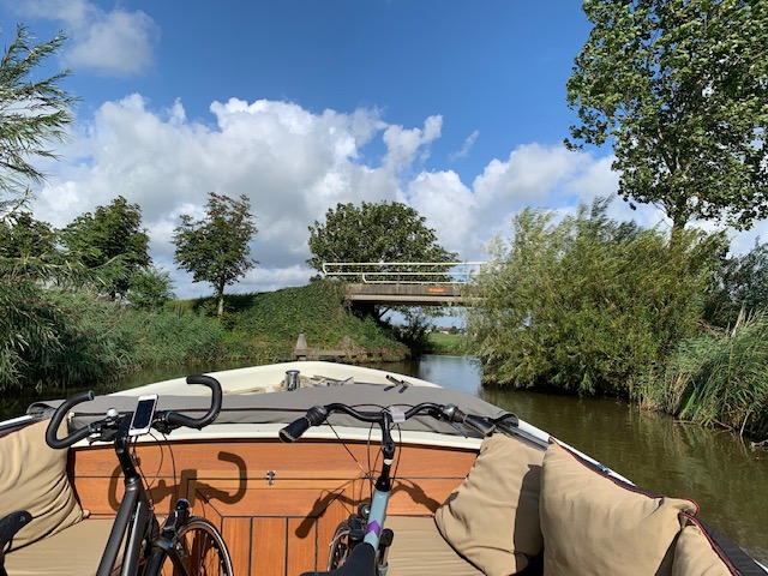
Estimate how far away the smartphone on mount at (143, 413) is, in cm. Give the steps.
Opposite edges: (148, 395), (137, 436)
Physical size ≈ 14.0 cm
Size in pixels = √((148 − 137)² + (436 − 395)²) = 42 px
Focal length ≈ 470 px
Distance from the camera = focal length × physical size ÷ size in pixels = 470 × 14.0 ÷ 42 = 156.7 cm
